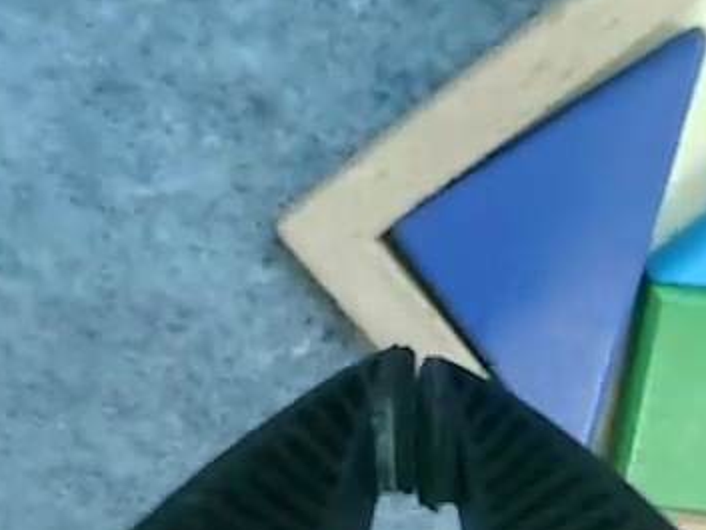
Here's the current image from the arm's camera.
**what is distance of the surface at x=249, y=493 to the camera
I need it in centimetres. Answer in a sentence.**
The surface at x=249, y=493 appears at a camera distance of 9.7 centimeters.

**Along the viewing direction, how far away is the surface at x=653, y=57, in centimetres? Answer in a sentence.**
The surface at x=653, y=57 lies at roughly 10.8 centimeters from the camera.

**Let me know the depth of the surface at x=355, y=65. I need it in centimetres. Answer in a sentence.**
The distance from the camera to the surface at x=355, y=65 comes out to 12.1 centimeters.

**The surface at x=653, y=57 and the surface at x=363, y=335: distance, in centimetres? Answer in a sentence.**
distance from the surface at x=653, y=57 to the surface at x=363, y=335 is roughly 5.8 centimeters

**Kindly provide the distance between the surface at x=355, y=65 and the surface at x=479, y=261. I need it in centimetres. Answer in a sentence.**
In the real scene, the surface at x=355, y=65 and the surface at x=479, y=261 are separated by 3.1 centimeters, point to point.

